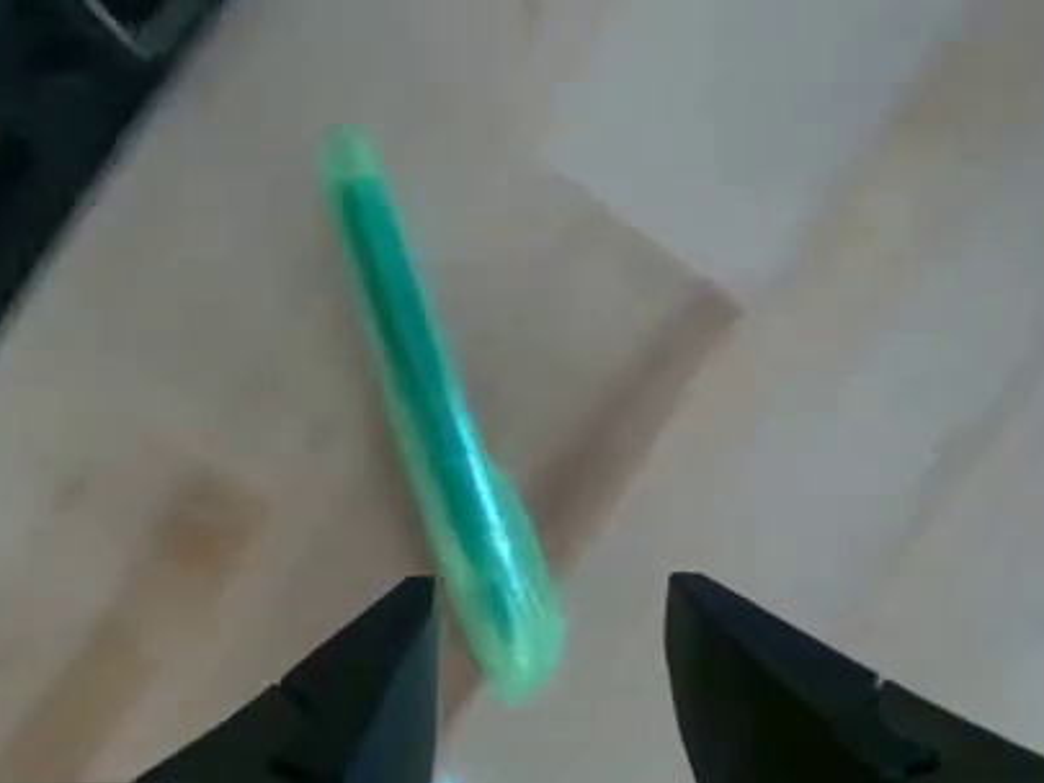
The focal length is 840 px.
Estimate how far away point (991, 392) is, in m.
0.131
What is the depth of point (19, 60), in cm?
12.5
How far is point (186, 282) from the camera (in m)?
0.128
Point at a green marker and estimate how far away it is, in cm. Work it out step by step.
Position in the image: (480, 531)
Edge pixels: (331, 136), (537, 686)
Size in the image = sqrt((537 - 331)^2 + (686 - 136)^2) = 587 px
Actual size: about 9.1 cm
Distance from the camera = focal length * actual size / size in the image = 840 * 9.1 / 587 = 13.0 cm
